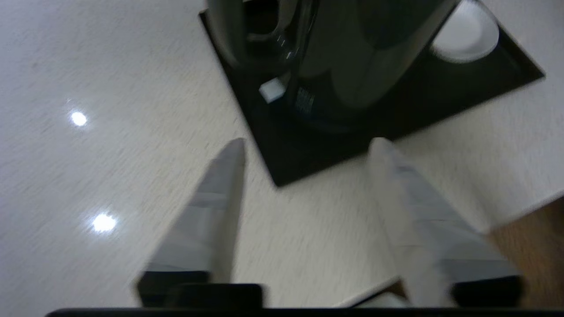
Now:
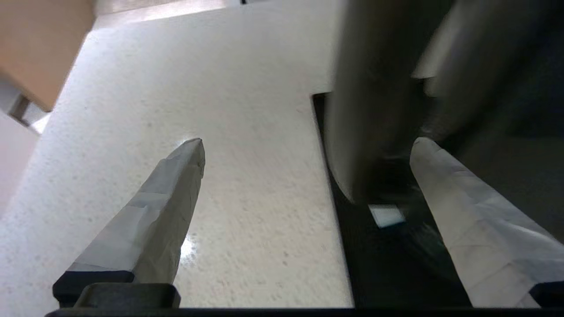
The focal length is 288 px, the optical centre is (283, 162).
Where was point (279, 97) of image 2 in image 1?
[169, 19]
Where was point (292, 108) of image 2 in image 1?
[184, 28]
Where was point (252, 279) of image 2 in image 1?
[182, 170]
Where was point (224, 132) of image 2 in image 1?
[123, 60]
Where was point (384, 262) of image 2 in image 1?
[278, 132]
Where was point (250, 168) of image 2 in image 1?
[157, 87]
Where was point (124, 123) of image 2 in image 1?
[1, 67]
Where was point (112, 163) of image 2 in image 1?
[5, 108]
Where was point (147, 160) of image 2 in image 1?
[47, 98]
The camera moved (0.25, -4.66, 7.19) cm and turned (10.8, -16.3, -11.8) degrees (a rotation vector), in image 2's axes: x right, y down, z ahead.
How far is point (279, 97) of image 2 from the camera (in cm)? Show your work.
Match in image 1: (169, 19)
Lens distortion: small
With the camera's turn undone = (169, 19) rotated by (-10.8, 16.3, 11.8) degrees = (283, 77)
Parallax in y = 77 - 97 = -20 px
Pixels from centre = 77 - 162 = -85 px
Depth = (focal length × move down - pixels from centre × move ahead) / parallax = (288 × (-4.66) - (-85) × 7.19) / (-20) = (-1342.08 - (-611.15)) / (-20) = -730.93 / (-20) = 36.5 cm
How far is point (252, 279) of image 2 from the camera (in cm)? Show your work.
Match in image 1: (182, 170)
Lens distortion: small
With the camera's turn undone = (182, 170) rotated by (-10.8, 16.3, 11.8) degrees = (262, 211)
Parallax in y = 211 - 279 = -68 px
Pixels from centre = 211 - 162 = 49 px
Depth = (focal length × move down - pixels from centre × move ahead) / parallax = (288 × (-4.66) - 49 × 7.19) / (-68) = (-1342.08 - 352.31) / (-68) = -1694.39 / (-68) = 24.9 cm
